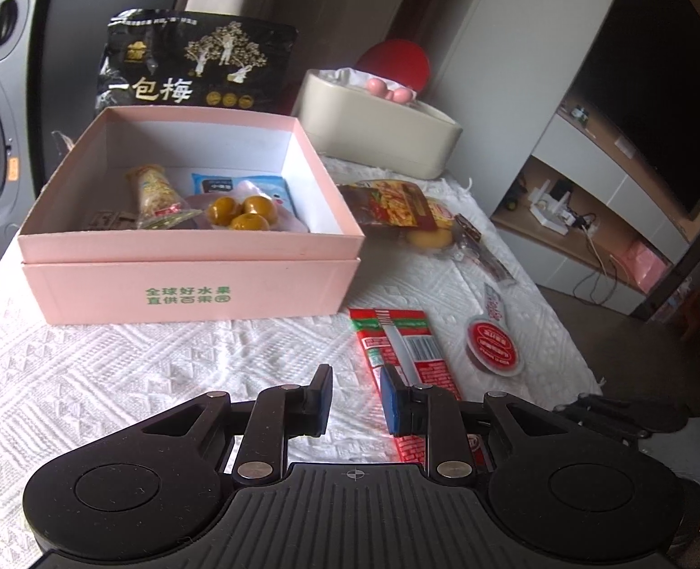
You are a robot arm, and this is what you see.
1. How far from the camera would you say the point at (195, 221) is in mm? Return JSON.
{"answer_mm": 211}
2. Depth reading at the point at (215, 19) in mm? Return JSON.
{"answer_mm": 270}
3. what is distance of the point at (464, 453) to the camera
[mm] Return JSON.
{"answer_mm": 65}
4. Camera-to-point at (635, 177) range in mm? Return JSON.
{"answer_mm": 1142}
